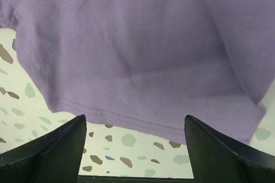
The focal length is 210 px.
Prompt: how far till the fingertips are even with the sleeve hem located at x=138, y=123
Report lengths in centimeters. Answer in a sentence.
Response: Counting only the direction the gripper points, the sleeve hem located at x=138, y=123 is ahead of the jaw tips by 2.6 centimeters.

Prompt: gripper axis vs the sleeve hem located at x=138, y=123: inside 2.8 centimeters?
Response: No.

